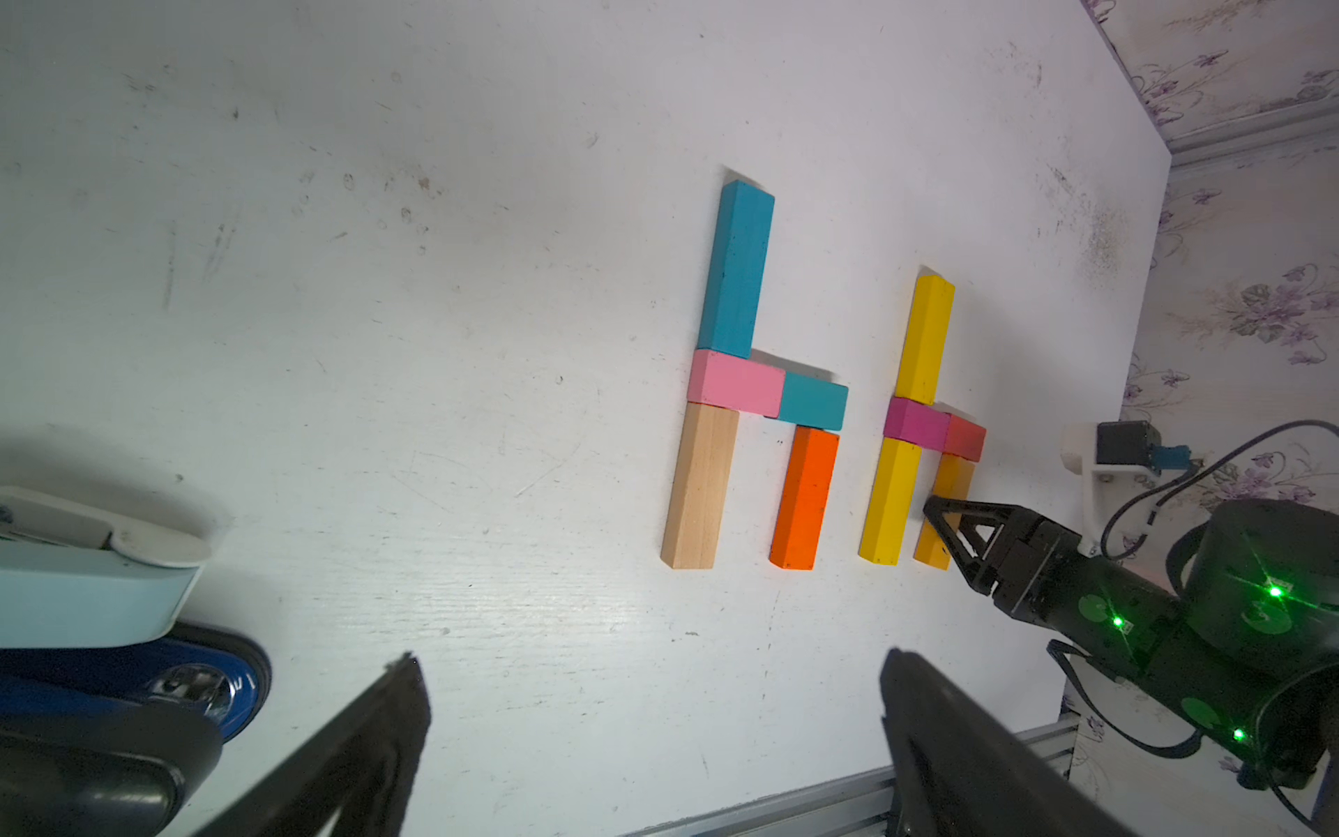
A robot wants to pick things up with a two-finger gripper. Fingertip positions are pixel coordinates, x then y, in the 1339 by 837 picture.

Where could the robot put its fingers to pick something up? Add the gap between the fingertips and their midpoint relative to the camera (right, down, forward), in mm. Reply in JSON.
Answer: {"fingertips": [[761, 439], [775, 346]], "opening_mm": 56, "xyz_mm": [67, -12, 298]}

